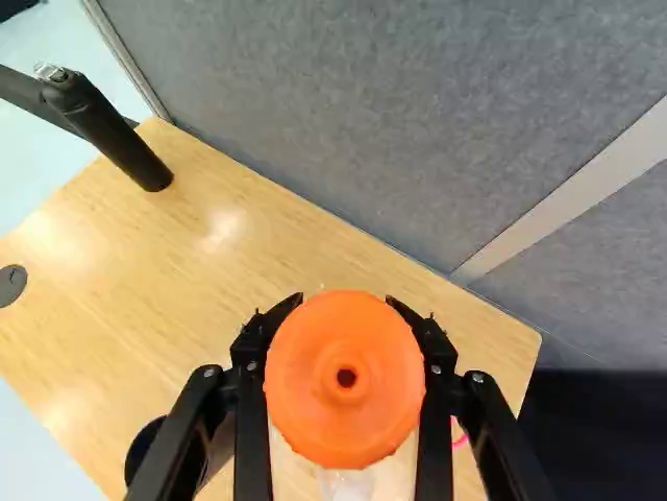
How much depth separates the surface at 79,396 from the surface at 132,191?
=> The depth gap between the surface at 79,396 and the farther surface at 132,191 is 15.6 cm.
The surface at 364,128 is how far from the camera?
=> The camera sees the surface at 364,128 at a depth of 35.5 cm.
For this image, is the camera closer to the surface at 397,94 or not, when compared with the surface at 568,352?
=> yep
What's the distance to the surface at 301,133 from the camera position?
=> Seen from the camera, the surface at 301,133 lies at a depth of 43.5 cm.
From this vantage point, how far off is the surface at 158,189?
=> The surface at 158,189 has a depth from the camera of 57.0 cm.
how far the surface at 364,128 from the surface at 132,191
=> The surface at 364,128 and the surface at 132,191 sit about 56.1 cm from each other.
